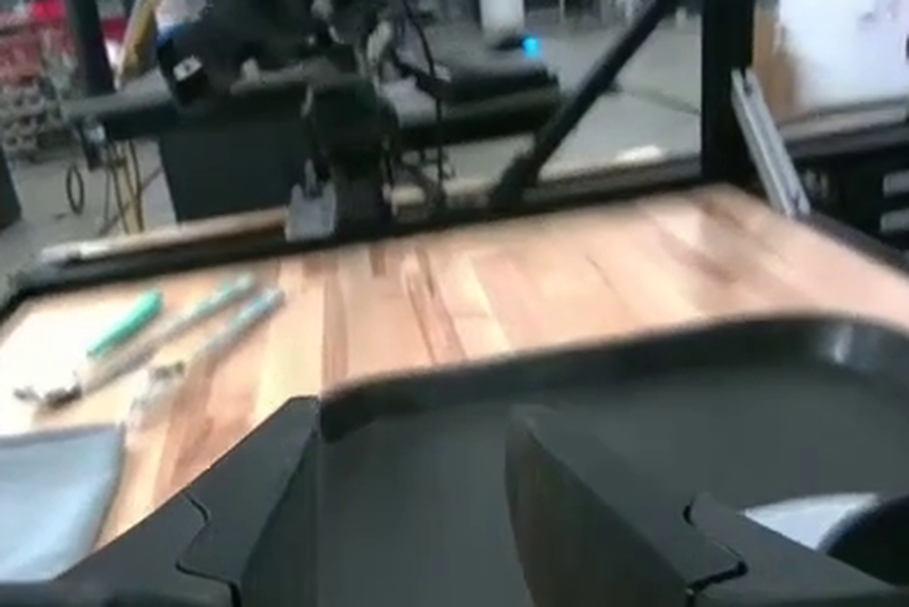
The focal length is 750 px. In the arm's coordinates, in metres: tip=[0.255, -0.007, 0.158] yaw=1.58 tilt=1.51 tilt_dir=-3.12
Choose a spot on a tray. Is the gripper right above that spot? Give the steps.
Tray: pixel (642, 421)
Spot straight below the gripper: below the image
Error right in the image: about 0.119 m
Error up in the image: about 0.249 m
Image right, in the arm's axes = (cos(yaw), sin(yaw)) = (cos(1.58), sin(1.58)) = (-0.009, 1.000)
Image up, in the arm's axes = (-sin(yaw), cos(yaw)) = (-1.000, -0.009)
Move = error right * image right + error up * image up = 0.119 * (-0.009, 1.000) + 0.249 * (-1.000, -0.009) = (-0.250, 0.117) m
Goal = tip + move = (0.255, -0.007) + (-0.250, 0.117) = (0.005, 0.110) m
Distance to move = sqrt((-0.250)^2 + 0.117^2) = 0.276 m
Lined up (within 0.02 m)? 0.276 >= 0.02, so no
